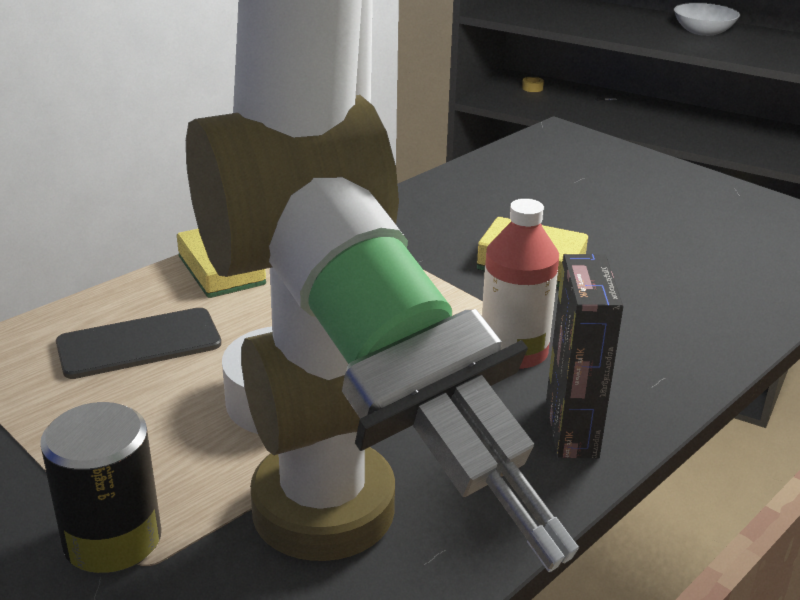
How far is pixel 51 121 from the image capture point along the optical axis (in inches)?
52.47

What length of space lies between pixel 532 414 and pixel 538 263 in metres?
0.138

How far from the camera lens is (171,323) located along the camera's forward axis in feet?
3.417

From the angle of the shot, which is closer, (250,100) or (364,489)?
(250,100)

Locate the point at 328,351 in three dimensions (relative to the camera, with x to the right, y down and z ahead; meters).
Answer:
(-0.049, 0.035, 0.703)

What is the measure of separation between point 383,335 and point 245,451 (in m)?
0.428

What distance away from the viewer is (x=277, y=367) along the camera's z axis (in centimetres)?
70.9

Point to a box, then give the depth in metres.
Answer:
(583, 354), 0.833 metres

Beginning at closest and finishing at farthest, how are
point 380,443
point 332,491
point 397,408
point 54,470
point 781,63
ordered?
point 397,408 → point 54,470 → point 332,491 → point 380,443 → point 781,63

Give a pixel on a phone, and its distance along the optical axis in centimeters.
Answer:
[136,342], 101.2 centimeters

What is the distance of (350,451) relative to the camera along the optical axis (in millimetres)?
764

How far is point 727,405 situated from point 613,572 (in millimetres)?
1021

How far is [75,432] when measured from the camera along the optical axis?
2.411 ft

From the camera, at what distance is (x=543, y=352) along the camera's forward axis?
1.004 meters

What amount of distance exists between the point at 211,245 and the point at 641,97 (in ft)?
6.253

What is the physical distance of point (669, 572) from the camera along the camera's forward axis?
1.896 m

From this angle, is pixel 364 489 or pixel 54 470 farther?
pixel 364 489

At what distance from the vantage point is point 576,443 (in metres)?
0.882

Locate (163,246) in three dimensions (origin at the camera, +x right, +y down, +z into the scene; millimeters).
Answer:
(-356, -81, 1549)
